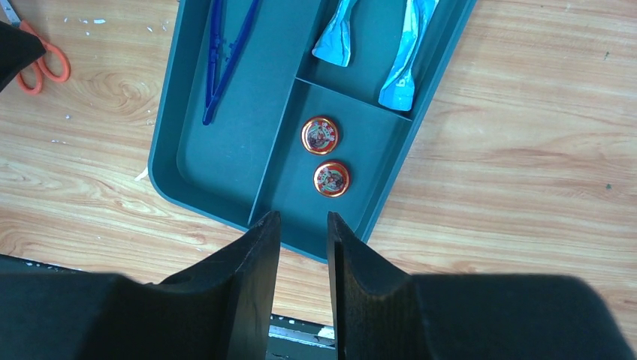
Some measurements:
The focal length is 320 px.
Input: Need depth of pixel column 187, row 163 from the camera. No need to be exact. Don't use digits.
Output: Twenty-four centimetres.
Input: Looking at this photo, what's the depth of the teal tray at pixel column 233, row 157? No need to be exact. Don't use digits.
Output: Twenty-four centimetres.
